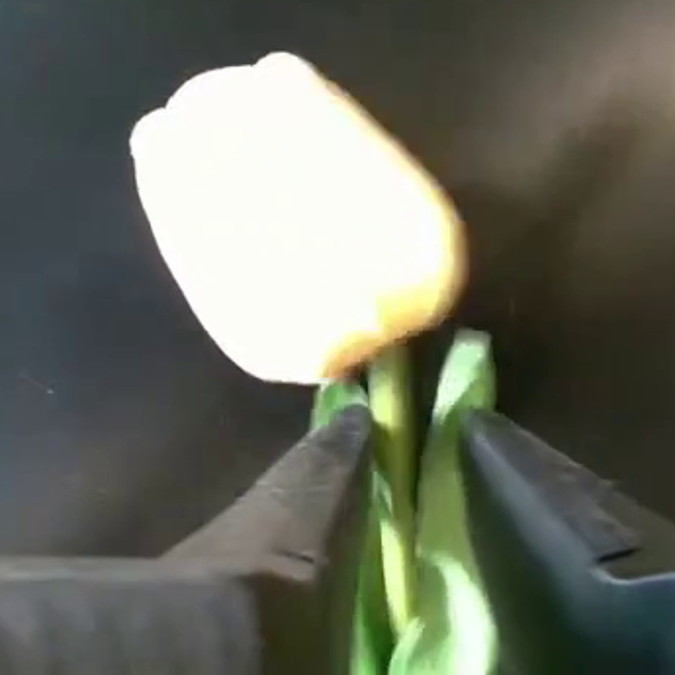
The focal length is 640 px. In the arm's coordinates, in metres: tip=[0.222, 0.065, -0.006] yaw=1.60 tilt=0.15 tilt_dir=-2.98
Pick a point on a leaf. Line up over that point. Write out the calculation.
Leaf: at (456, 394)
Spot straight below the gripper: (422, 439)
Gap right in the image ≈ 0.005 m
Gap up in the image ≈ 0.009 m
Image right, in the arm's axes = (cos(yaw), sin(yaw)) = (cos(1.60), sin(1.60)) = (-0.029, 1.000)
Image up, in the arm's axes = (-sin(yaw), cos(yaw)) = (-1.000, -0.029)
Move = gap right · image right + gap up · image up = 0.005 · (-0.029, 1.000) + 0.009 · (-1.000, -0.029) = (-0.009, 0.005) m
Target = tip + move = (0.222, 0.065) + (-0.009, 0.005) = (0.213, 0.070) m
Length of the move = √((-0.009)² + 0.005²) = 0.010 m
Lined up before the move (within 0.02 m)? 0.010 < 0.02, so yes
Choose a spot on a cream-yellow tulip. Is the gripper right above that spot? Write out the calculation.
Cream-yellow tulip: at (292, 218)
Spot straight below the gripper: (422, 439)
Gap right in the image ≈ -0.019 m
Gap up in the image ≈ 0.038 m
Image right, in the arm's axes = (cos(yaw), sin(yaw)) = (cos(1.60), sin(1.60)) = (-0.029, 1.000)
Image up, in the arm's axes = (-sin(yaw), cos(yaw)) = (-1.000, -0.029)
Move = gap right · image right + gap up · image up = -0.019 · (-0.029, 1.000) + 0.038 · (-1.000, -0.029) = (-0.037, -0.020) m
Target = tip + move = (0.222, 0.065) + (-0.037, -0.020) = (0.185, 0.045) m
Length of the move = √((-0.037)² + (-0.020)²) = 0.042 m
Lined up (within 0.02 m)? 0.042 ≥ 0.02, so no
